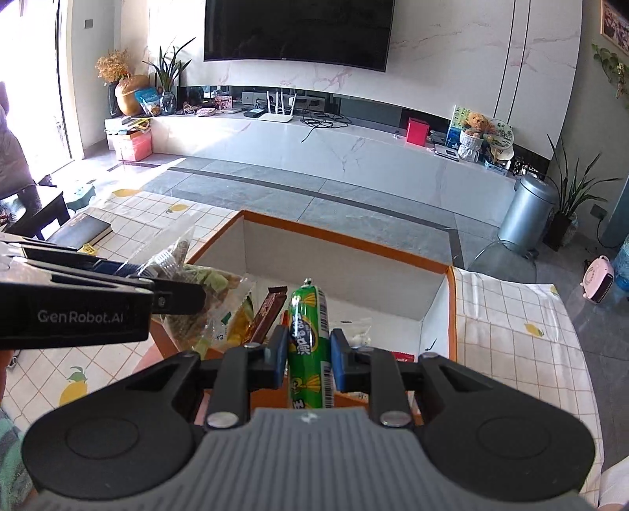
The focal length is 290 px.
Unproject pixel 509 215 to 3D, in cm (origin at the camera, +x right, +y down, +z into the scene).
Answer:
(108.5, -27.0, 135.3)

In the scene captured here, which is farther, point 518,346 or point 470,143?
point 470,143

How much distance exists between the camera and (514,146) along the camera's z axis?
4.649 ft

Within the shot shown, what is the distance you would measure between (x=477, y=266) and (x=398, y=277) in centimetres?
105.3

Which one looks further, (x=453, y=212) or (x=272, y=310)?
(x=453, y=212)

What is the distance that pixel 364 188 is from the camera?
1.679m

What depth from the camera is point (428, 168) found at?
1493mm

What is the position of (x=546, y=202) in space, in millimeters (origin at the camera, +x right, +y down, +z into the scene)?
(1185, -315, 1125)

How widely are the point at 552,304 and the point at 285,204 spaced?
1.261m

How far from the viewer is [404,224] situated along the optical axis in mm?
1429

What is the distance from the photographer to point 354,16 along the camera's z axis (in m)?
1.168

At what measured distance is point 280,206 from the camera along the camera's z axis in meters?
1.453

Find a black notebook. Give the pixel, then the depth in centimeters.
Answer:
(80, 230), 49.5 centimeters

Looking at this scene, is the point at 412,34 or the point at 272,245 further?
the point at 412,34

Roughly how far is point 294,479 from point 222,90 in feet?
7.415

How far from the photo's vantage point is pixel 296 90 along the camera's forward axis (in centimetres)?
166.4

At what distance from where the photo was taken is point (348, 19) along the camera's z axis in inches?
46.74

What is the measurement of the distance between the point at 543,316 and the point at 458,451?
582 mm
